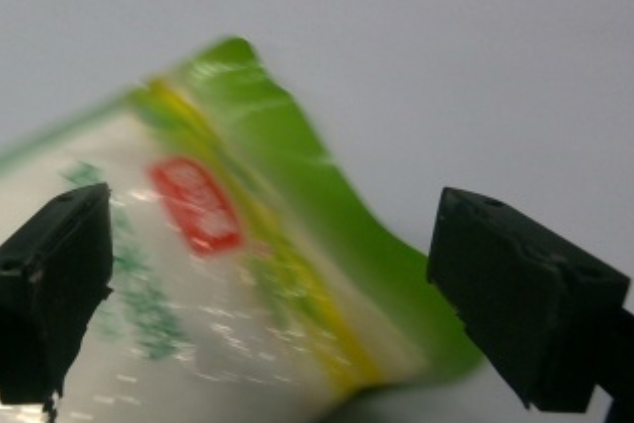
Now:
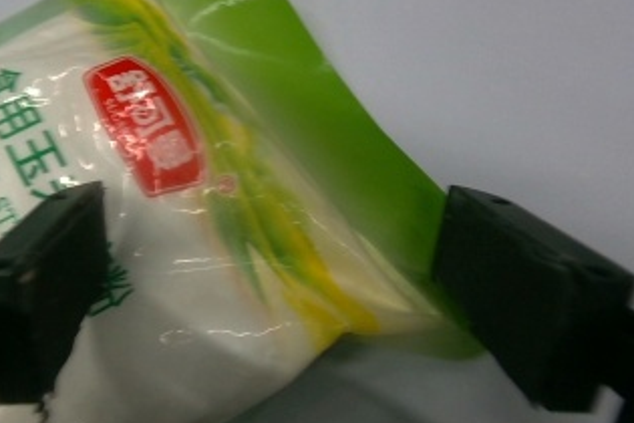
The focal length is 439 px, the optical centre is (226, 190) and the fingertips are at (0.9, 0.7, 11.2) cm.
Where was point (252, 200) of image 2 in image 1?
[280, 264]
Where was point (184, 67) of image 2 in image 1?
[224, 162]
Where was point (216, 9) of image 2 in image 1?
[246, 113]
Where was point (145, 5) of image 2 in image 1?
[190, 109]
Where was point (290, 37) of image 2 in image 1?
[305, 141]
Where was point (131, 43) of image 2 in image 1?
[183, 143]
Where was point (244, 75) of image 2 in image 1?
[268, 166]
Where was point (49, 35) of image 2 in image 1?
[115, 134]
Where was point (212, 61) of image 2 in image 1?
[243, 155]
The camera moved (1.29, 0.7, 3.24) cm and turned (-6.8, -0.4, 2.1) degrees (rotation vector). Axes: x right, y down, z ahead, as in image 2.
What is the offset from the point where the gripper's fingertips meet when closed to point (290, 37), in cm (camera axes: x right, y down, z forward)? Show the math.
Same point in image 1: (305, 141)
Lens distortion: small
With the camera's turn undone = (305, 141) rotated by (6.8, 0.4, -2.1) degrees = (307, 84)
Disparity in y = 84 - 37 = 47 px
Pixels from centre = 84 - 190 = -106 px
Depth = (focal length * move down - pixels from centre * move ahead) / disparity = (439 * 0.7 - (-106) * 3.24) / 47 = (307.3 - (-343.44)) / 47 = 650.74 / 47 = 13.8 cm
Right of the camera = (x - centre x) * depth / focal length = (290 - 226) * 13.8 / 439 = 2.0 cm
Down from the camera = (y - centre y) * depth / focal length = (37 - 190) * 13.8 / 439 = -4.8 cm
From the fingertips = (right, down, depth) - fingertips = (2.0, -4.8, 13.8) - (0.9, 0.7, 11.2) = (1.1, -5.5, 2.6) cm
Between the fingers? no
